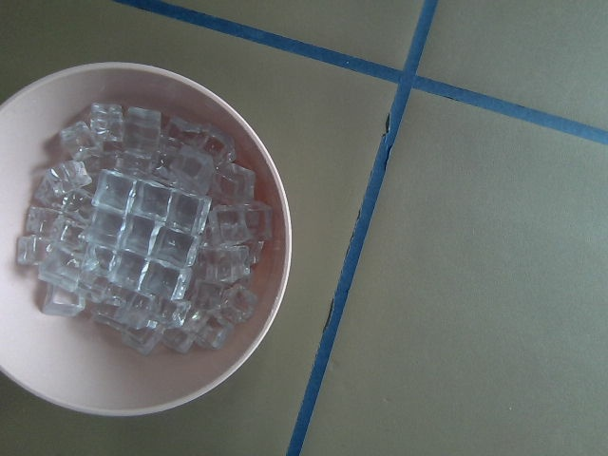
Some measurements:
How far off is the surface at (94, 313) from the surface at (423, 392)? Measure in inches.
Approx. 9.9 inches
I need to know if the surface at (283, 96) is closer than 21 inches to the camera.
Yes
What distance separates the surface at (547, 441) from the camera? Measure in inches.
Approx. 13.4 inches
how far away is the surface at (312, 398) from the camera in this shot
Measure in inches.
Approx. 13.5 inches
